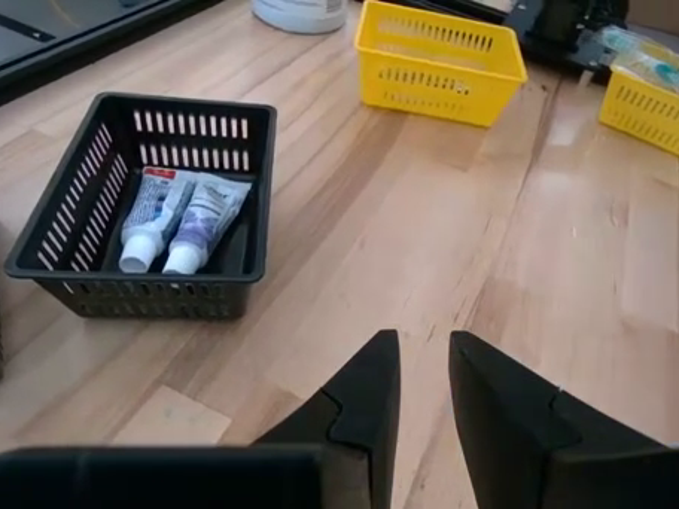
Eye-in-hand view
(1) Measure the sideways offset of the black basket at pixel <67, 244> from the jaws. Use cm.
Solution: Left: 17.6 centimetres
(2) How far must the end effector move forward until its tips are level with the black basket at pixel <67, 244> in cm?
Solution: 14.4 centimetres
